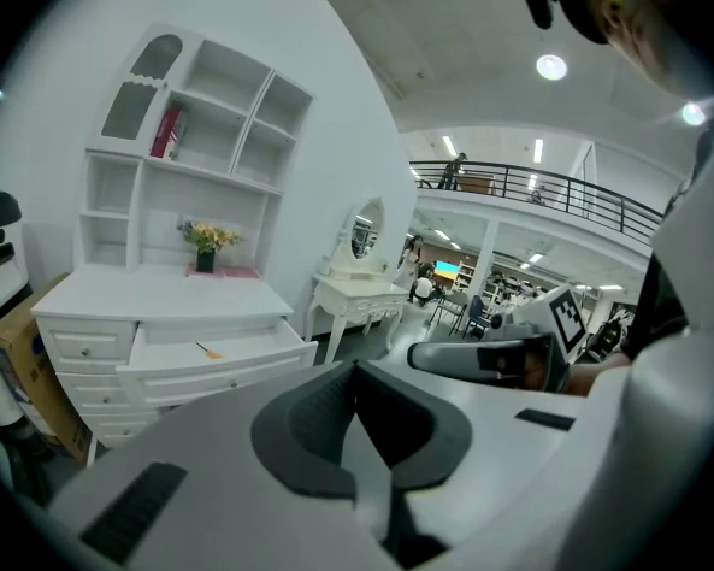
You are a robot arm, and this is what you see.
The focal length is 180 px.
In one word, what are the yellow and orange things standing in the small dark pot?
Flowers
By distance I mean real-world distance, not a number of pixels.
How far do you reckon point (x=347, y=145) is from point (x=277, y=230)? Roughly is fine. Write numbers in words.
one hundred one centimetres
If I drew a straight line from the spot seen at (x=208, y=353) to point (x=394, y=224), how long would it be? Roughly is fine. Write numbers in words.
two hundred nineteen centimetres
depth of point (x=371, y=265)
Roughly is fine. Write numbers in words.
two hundred four centimetres
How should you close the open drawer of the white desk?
Push its front panel gently inward
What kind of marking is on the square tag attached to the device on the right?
A black-and-white fiducial pattern
I'm checking: the spot seen at (x=208, y=353) further than 30 centimetres from the camera? (Y/N)
Y
